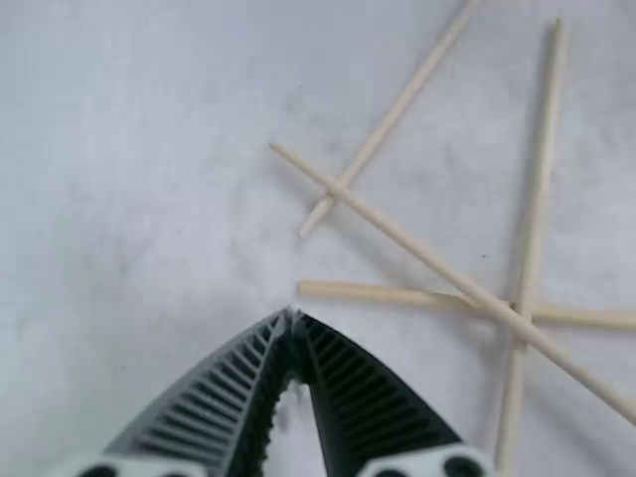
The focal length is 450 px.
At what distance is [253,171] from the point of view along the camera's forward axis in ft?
0.54

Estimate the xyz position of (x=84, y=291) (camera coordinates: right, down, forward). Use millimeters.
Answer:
(-81, 21, 166)

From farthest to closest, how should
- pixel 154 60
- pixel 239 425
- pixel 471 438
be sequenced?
pixel 154 60 > pixel 471 438 > pixel 239 425

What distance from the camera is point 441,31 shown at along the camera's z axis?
0.530ft

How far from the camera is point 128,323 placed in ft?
0.53

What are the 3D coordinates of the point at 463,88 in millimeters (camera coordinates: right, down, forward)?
(54, -50, 157)

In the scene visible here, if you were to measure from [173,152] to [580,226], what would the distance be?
14.2 centimetres

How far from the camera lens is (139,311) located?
16.0cm

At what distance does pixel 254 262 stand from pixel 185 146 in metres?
0.05

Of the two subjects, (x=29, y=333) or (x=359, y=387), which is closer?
(x=359, y=387)

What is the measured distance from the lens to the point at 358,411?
9.6 centimetres

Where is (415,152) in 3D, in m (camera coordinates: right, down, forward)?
(0.037, -0.028, 0.155)

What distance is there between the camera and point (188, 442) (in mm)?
85

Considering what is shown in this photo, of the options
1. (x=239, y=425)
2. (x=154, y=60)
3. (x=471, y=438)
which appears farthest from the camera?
(x=154, y=60)

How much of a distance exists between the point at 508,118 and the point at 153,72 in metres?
0.13

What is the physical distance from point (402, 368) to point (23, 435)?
0.441ft

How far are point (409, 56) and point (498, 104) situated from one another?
0.04 metres

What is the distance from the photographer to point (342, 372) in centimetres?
10.6

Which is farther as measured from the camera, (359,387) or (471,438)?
(471,438)

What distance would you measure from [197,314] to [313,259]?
0.04 metres

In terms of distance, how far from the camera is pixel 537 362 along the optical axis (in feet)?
0.46

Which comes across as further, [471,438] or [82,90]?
[82,90]

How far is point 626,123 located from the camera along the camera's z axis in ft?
0.48
